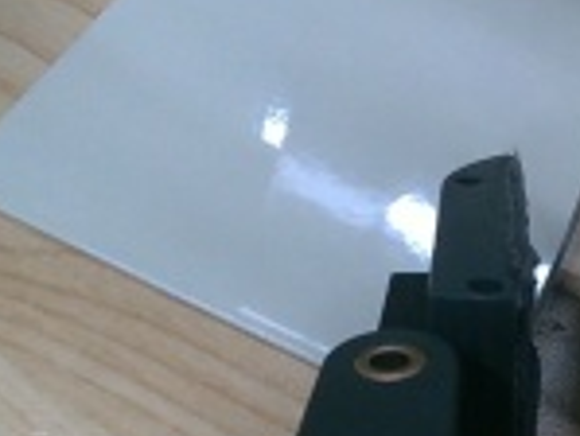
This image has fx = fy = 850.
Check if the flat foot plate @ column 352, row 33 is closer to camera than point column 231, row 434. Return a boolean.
False

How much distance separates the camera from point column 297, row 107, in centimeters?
Depth: 13.3 cm.

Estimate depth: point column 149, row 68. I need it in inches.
Approximately 5.6 in.

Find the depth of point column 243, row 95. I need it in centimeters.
13.6 cm, roughly.

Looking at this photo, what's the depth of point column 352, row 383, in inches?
That's 2.6 in.

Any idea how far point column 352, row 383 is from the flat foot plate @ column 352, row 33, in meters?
Roughly 0.086 m.

